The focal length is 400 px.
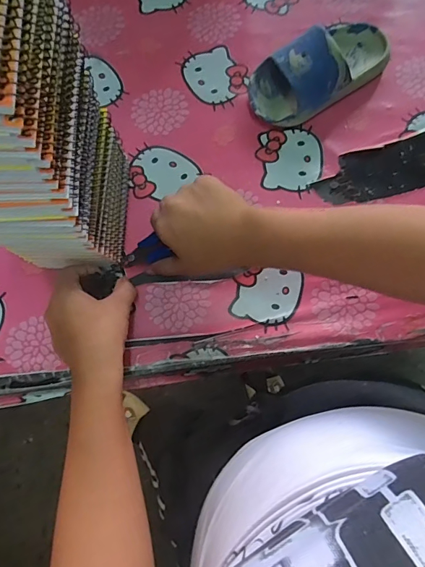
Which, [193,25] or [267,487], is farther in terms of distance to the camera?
[193,25]

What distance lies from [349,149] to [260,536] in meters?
0.397

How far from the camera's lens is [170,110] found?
48.3 centimetres

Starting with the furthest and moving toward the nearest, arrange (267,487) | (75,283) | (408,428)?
(75,283)
(408,428)
(267,487)

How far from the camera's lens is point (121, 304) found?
0.371 m

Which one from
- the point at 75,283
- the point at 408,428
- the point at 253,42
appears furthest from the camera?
the point at 253,42

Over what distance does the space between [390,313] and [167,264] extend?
0.761ft

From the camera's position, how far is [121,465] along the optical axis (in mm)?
321

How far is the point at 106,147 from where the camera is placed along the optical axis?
1.249ft

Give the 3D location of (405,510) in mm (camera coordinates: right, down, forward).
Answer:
(82, 97, 173)

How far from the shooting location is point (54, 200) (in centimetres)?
27.7

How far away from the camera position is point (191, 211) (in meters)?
0.356

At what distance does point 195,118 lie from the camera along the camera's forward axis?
48.0 centimetres

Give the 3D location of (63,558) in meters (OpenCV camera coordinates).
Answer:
(-0.107, 0.197, 0.289)

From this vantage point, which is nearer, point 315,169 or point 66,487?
point 66,487

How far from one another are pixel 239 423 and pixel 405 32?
510 mm

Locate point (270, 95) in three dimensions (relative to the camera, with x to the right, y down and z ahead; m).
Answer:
(0.068, -0.221, 0.473)

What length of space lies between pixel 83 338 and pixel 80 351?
1.2cm

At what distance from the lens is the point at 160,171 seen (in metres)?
0.464

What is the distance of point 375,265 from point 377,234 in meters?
0.024

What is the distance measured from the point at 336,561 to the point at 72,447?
222 millimetres

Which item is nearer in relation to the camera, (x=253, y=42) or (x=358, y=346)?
(x=358, y=346)

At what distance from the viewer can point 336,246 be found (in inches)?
12.66
